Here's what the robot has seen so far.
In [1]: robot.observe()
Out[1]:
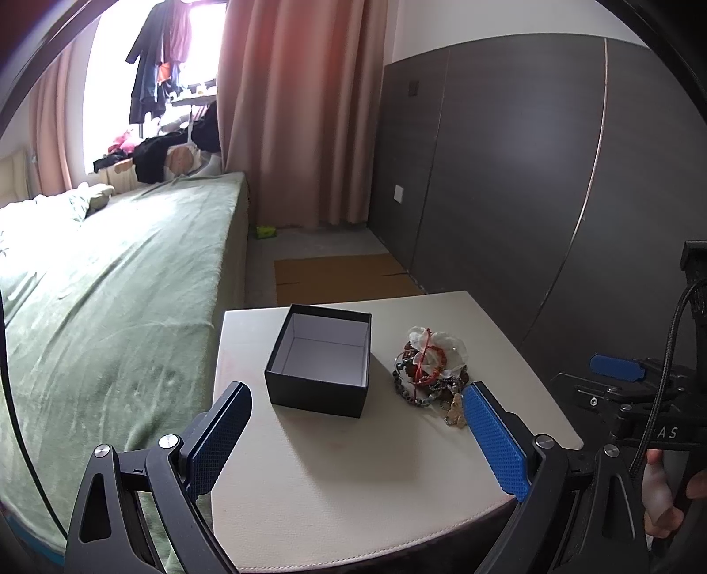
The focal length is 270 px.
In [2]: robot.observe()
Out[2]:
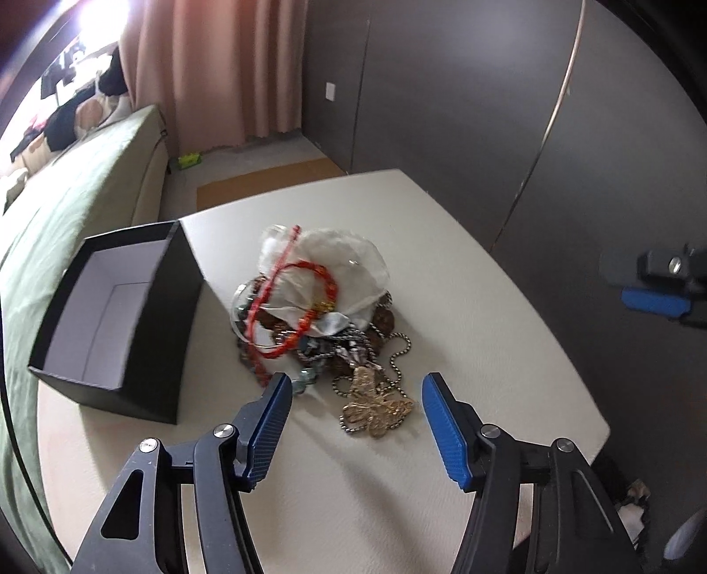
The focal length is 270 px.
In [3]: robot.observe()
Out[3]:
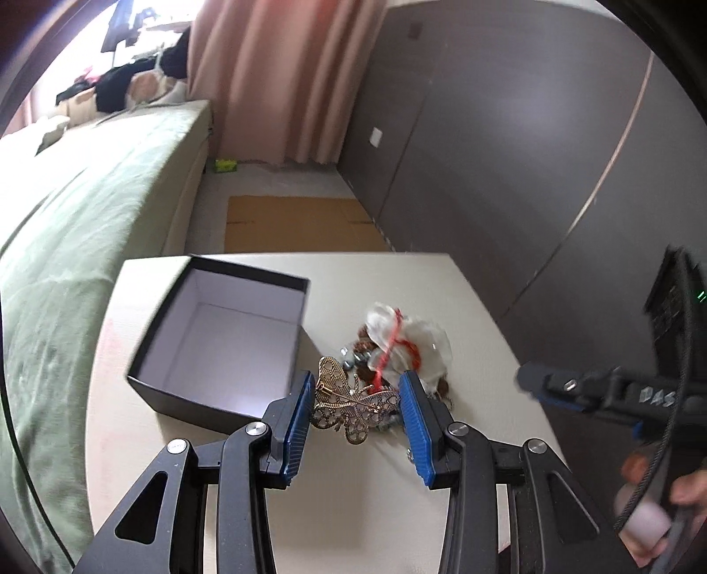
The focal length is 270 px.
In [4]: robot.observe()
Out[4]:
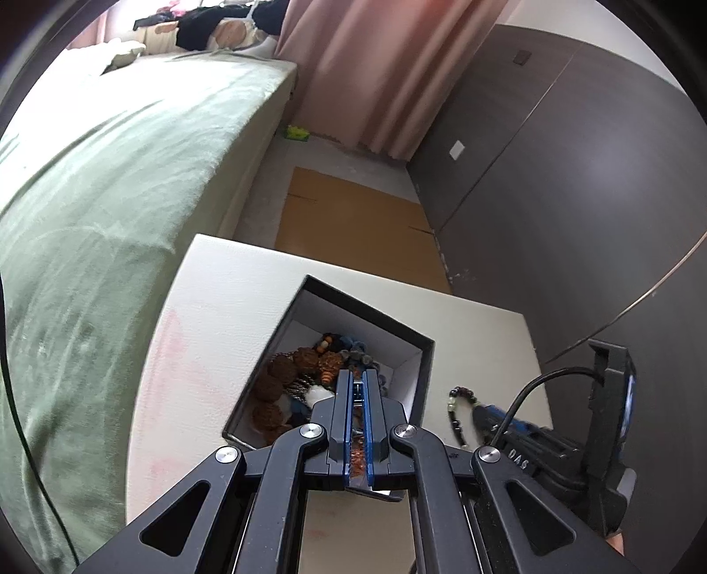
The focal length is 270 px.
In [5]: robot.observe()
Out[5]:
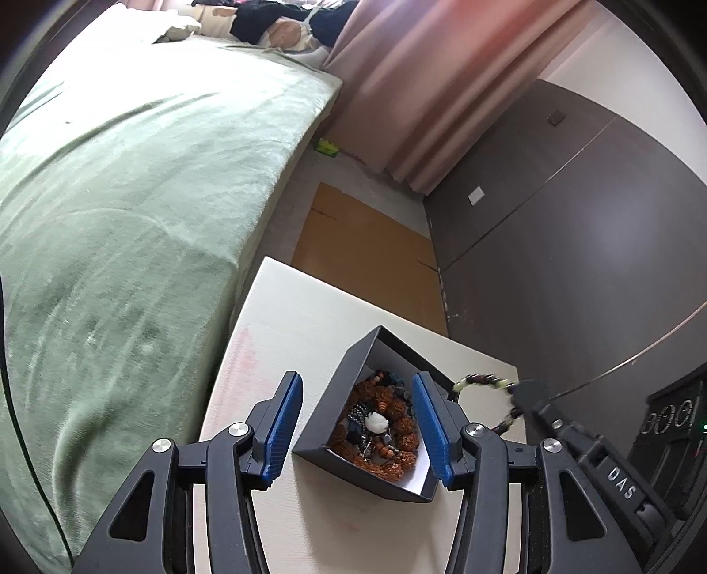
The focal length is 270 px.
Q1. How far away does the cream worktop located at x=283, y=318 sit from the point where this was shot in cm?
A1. 24.5

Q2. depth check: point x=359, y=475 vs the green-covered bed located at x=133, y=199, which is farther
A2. green-covered bed located at x=133, y=199

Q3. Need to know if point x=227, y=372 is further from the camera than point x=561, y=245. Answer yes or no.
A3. no

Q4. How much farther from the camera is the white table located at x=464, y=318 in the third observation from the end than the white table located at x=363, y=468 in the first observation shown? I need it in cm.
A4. 7.4

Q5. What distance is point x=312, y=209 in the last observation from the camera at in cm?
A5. 105.2

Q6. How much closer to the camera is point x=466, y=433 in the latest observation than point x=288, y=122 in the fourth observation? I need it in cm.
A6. 115.7

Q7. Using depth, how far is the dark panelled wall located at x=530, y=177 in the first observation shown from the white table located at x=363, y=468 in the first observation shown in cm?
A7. 81.6

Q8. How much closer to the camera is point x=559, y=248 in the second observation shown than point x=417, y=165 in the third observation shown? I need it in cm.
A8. 48.3

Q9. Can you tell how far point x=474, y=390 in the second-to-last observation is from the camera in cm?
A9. 25.3

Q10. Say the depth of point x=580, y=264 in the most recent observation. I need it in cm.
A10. 61.6

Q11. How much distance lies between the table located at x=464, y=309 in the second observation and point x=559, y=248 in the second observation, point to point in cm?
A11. 41.8

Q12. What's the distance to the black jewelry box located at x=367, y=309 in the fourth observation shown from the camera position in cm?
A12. 18.7

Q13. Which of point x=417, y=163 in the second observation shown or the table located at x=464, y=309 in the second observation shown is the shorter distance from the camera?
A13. table located at x=464, y=309 in the second observation shown

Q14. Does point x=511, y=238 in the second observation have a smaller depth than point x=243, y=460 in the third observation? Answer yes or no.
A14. no

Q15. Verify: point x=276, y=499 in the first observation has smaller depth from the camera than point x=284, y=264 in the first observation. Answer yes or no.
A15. yes

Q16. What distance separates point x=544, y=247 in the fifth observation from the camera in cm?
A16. 76.1

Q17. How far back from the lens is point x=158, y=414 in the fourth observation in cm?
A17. 13.8

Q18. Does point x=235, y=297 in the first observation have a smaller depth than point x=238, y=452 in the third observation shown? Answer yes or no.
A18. no

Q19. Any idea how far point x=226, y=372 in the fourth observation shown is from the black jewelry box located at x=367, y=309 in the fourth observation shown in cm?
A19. 11.1

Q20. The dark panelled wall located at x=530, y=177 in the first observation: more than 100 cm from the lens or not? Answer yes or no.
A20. no

